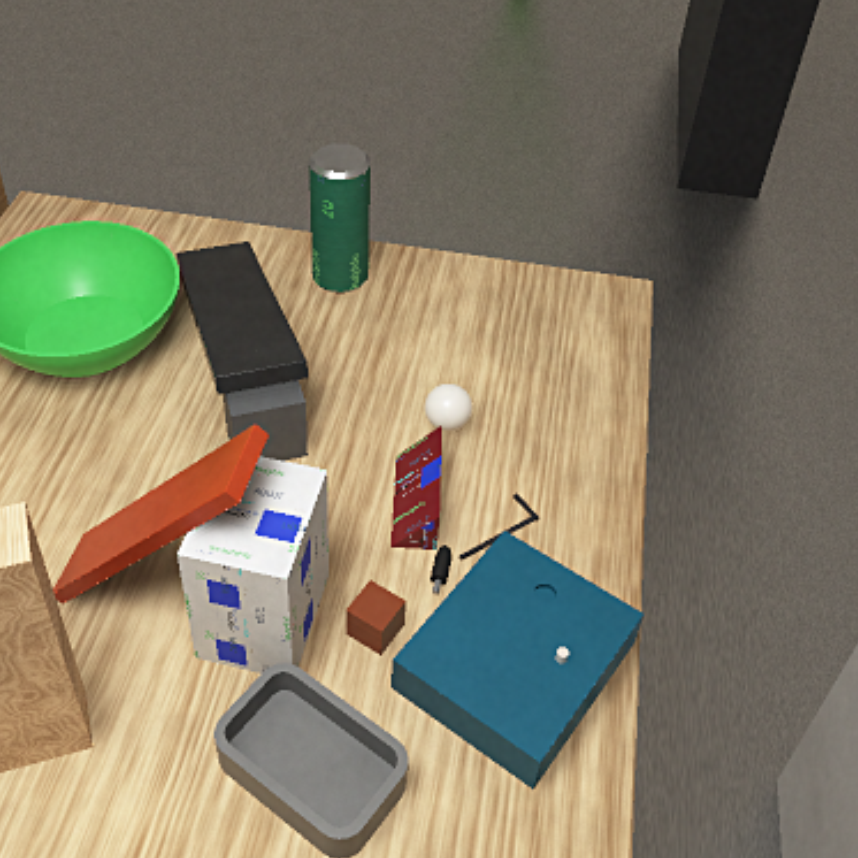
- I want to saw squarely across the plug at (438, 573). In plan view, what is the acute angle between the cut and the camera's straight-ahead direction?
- 79 degrees.
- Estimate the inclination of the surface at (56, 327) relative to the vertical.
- 90 degrees.
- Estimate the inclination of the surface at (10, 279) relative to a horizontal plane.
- 60 degrees.
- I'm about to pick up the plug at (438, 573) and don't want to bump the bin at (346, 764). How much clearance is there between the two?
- 0.11m.
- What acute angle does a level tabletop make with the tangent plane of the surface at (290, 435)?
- 90 degrees.
